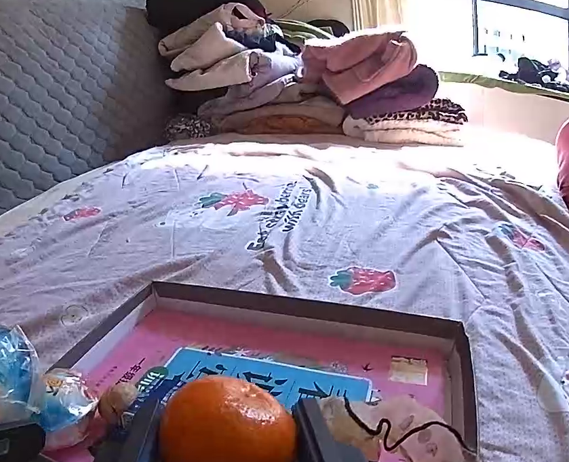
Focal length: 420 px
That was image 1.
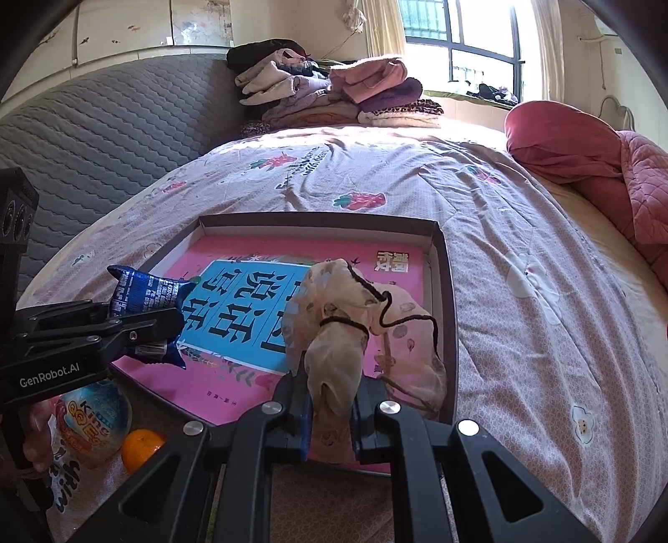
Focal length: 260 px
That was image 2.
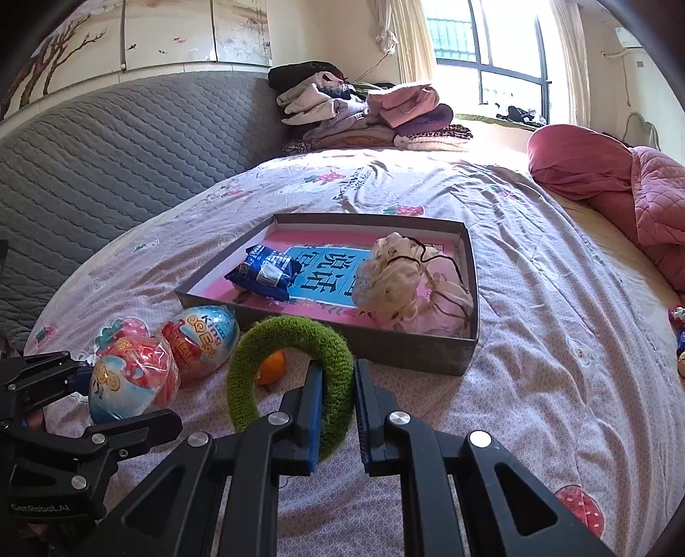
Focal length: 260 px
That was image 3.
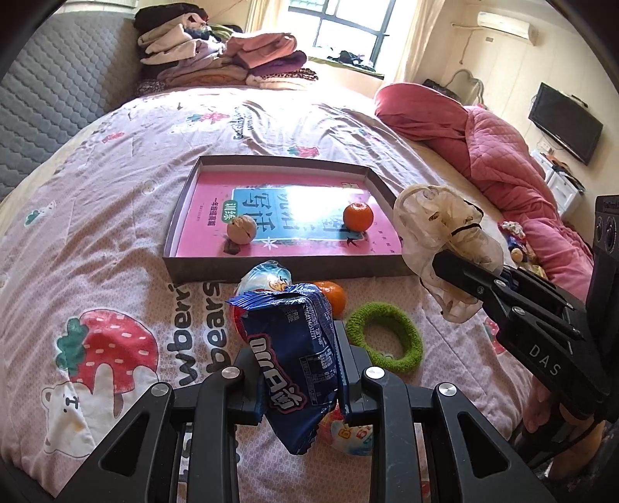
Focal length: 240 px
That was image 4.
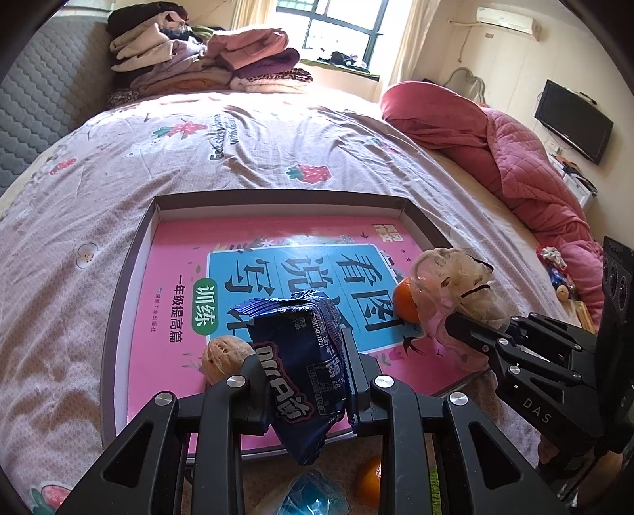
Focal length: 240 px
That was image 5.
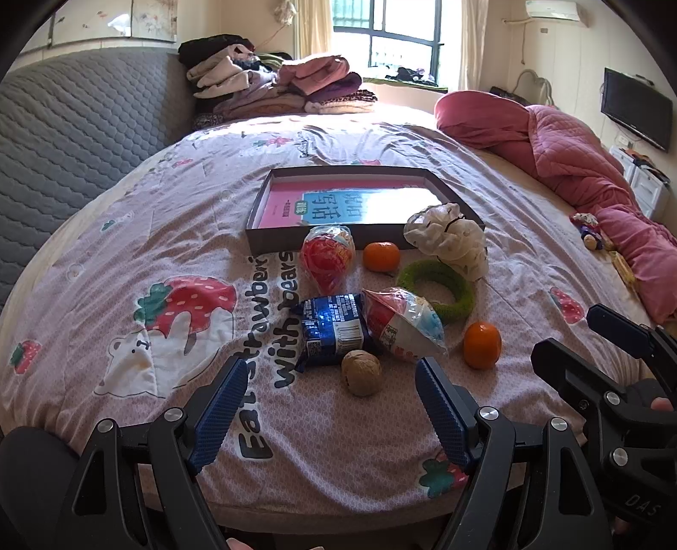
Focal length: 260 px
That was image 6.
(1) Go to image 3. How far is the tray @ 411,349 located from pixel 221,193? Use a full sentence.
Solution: Pixel 221,193 lies at a distance from the tray @ 411,349 of about 29.1 inches.
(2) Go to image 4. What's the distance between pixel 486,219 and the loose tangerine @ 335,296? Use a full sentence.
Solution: Taking depth into account, pixel 486,219 and the loose tangerine @ 335,296 are 21.7 inches apart.
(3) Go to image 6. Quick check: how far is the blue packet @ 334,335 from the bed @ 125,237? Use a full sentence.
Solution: The 3D distance between the blue packet @ 334,335 and the bed @ 125,237 comes to 15.3 inches.
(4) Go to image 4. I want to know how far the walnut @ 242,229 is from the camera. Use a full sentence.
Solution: The walnut @ 242,229 has a depth from the camera of 9.6 inches.
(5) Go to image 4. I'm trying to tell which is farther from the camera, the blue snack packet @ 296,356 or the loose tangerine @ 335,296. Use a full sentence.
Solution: Measured from the camera, the farther of the blue snack packet @ 296,356 and the loose tangerine @ 335,296 is the loose tangerine.
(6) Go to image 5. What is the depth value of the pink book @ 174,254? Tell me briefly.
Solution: The depth of the pink book @ 174,254 is 7.7 inches.
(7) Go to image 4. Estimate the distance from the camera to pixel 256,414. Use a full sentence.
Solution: Seen from the camera, pixel 256,414 lies at a depth of 2.6 inches.
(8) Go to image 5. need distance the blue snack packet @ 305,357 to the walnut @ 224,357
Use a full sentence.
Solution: The Euclidean distance from the blue snack packet @ 305,357 to the walnut @ 224,357 measures 2.4 inches.
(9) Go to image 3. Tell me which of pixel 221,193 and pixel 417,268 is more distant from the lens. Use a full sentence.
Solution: Between pixel 221,193 and pixel 417,268, the greater distance from the camera belongs to pixel 221,193.
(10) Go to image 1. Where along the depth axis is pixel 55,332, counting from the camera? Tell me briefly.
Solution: Pixel 55,332 is at a depth of 14.2 inches.
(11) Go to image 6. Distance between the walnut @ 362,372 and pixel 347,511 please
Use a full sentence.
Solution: Measured in 3D, the distance from the walnut @ 362,372 to pixel 347,511 is 4.1 inches.
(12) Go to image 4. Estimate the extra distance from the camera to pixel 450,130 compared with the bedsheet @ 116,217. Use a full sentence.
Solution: Along the optical axis, pixel 450,130 lies beyond the bedsheet @ 116,217 by 17.1 inches.
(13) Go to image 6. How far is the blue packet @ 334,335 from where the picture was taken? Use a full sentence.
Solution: In camera coordinates, the blue packet @ 334,335 has a depth of 7.7 inches.
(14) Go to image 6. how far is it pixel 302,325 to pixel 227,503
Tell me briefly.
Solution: The straight-line distance between pixel 302,325 and pixel 227,503 is 6.1 inches.
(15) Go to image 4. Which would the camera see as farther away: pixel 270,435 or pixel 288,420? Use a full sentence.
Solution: Of pixel 270,435 and pixel 288,420, the one farther from the camera is pixel 270,435.
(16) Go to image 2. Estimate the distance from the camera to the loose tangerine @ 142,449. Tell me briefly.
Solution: The loose tangerine @ 142,449 is at a depth of 3.7 inches.
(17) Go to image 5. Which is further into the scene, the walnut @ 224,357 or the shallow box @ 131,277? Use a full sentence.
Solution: Comparing how far the walnut @ 224,357 and the shallow box @ 131,277 are from the camera, the farther is the shallow box.
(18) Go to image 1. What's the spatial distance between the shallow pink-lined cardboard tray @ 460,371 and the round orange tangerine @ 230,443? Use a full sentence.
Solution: The shallow pink-lined cardboard tray @ 460,371 and the round orange tangerine @ 230,443 are 10.3 inches apart.
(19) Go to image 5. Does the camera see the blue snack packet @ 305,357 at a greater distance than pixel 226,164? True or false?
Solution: False.
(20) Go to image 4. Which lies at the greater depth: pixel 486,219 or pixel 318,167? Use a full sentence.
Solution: Of pixel 486,219 and pixel 318,167, the camera is farther from pixel 486,219.
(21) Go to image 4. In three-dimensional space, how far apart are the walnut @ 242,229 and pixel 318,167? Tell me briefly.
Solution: distance from the walnut @ 242,229 to pixel 318,167 is roughly 8.7 inches
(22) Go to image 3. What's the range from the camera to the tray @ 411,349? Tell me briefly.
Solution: The scene depth at the tray @ 411,349 is 7.1 inches.
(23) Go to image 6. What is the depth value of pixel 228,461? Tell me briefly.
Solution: The camera is separated from pixel 228,461 by 5.5 inches.
